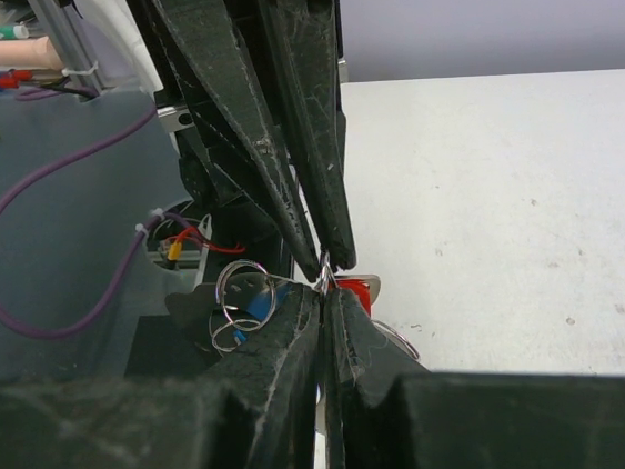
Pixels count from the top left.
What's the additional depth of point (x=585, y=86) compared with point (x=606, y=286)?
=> Around 18.5 centimeters deeper.
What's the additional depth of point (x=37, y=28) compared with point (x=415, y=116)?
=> Around 13.9 centimeters deeper.
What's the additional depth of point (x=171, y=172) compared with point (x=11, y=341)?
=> Around 12.5 centimeters deeper.
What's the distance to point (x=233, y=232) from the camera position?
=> 45.7 centimeters from the camera.
